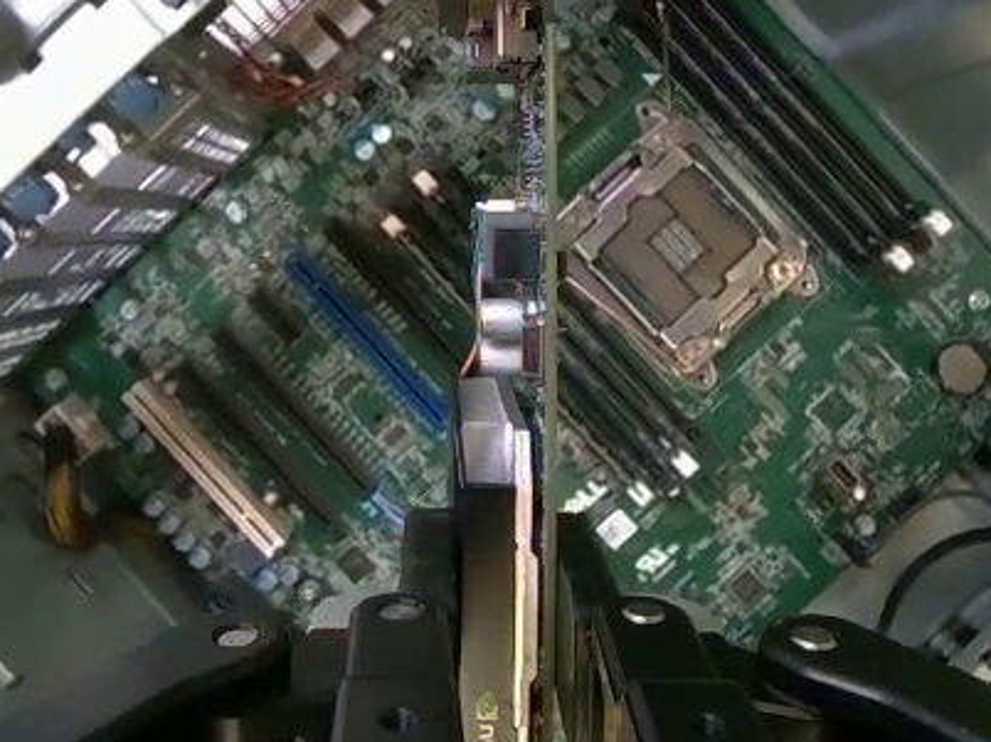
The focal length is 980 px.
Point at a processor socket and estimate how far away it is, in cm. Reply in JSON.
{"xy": [679, 250], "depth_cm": 38.6}
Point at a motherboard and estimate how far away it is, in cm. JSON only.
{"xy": [792, 343], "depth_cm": 38.7}
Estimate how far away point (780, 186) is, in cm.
38.4
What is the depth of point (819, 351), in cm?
38.7
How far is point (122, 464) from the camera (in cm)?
39.2
